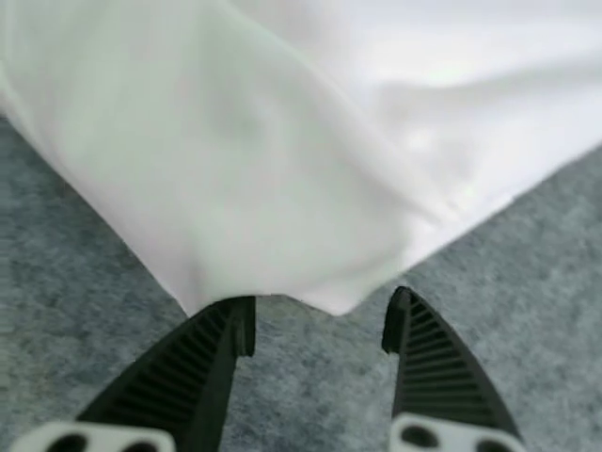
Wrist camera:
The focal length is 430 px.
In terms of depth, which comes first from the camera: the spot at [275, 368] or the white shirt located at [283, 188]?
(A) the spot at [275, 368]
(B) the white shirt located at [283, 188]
(B) the white shirt located at [283, 188]
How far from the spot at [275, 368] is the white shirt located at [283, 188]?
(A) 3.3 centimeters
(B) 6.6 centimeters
(B) 6.6 centimeters
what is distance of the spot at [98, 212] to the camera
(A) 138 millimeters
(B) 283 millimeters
(A) 138 millimeters
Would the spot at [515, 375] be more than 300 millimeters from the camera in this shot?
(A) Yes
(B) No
(B) No
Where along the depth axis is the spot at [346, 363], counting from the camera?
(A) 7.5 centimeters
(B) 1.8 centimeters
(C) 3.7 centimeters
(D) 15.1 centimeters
(D) 15.1 centimeters
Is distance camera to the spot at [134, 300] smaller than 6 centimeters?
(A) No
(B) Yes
(A) No
